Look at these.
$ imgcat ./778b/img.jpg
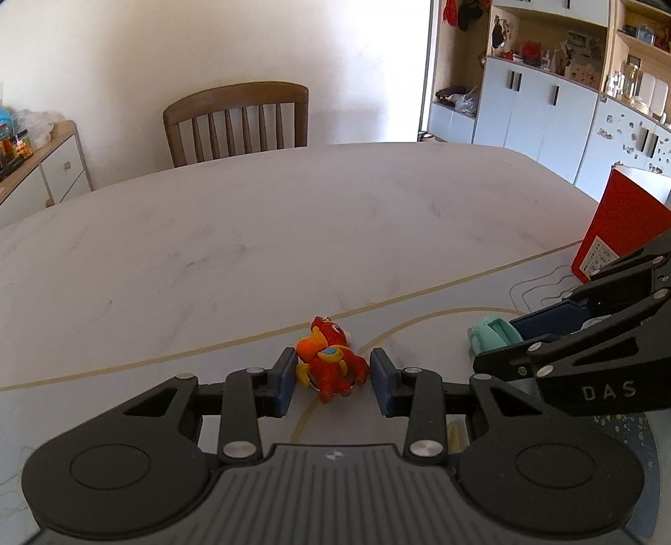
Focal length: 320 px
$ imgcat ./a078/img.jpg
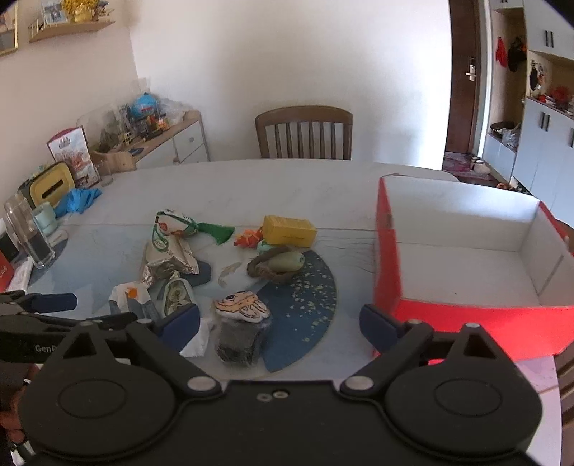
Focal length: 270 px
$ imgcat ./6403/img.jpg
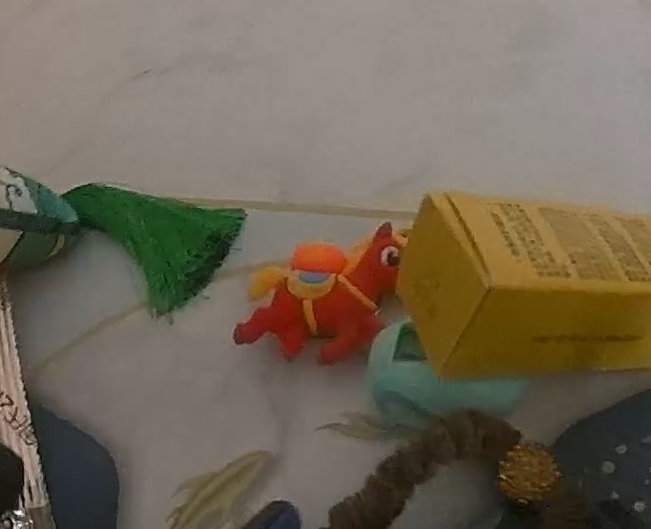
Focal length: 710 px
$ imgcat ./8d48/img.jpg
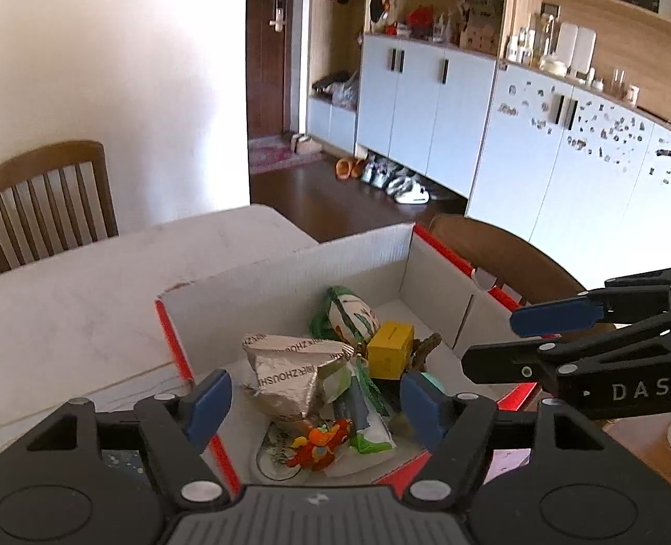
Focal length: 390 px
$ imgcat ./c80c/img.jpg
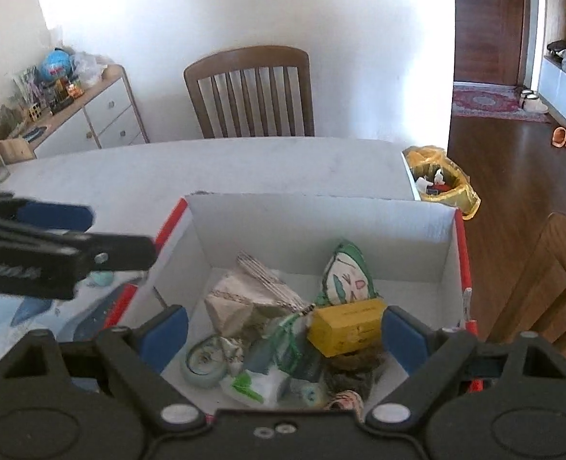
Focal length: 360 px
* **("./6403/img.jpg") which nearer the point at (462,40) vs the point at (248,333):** the point at (248,333)
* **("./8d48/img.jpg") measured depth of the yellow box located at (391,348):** 32.7 cm
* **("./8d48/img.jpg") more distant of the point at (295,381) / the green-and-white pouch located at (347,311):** the green-and-white pouch located at (347,311)
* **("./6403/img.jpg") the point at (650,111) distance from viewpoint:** 25.4 cm
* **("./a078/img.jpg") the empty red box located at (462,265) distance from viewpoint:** 32.5 cm
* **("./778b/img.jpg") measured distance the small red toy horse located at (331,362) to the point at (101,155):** 110.2 cm
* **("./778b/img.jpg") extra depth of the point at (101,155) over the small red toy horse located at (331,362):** 65.5 cm
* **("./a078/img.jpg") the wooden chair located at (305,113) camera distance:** 111.6 cm
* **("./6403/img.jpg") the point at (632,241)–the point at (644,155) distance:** 9.0 cm
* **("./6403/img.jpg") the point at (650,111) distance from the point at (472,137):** 7.3 cm
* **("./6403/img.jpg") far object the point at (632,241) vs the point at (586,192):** the point at (586,192)
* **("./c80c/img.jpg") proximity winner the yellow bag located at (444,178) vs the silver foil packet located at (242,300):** the silver foil packet
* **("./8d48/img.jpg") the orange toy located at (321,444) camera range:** 27.1 cm
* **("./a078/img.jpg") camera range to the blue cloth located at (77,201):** 60.9 cm
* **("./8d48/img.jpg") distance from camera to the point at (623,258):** 142.4 cm
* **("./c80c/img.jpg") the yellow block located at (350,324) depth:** 28.0 cm
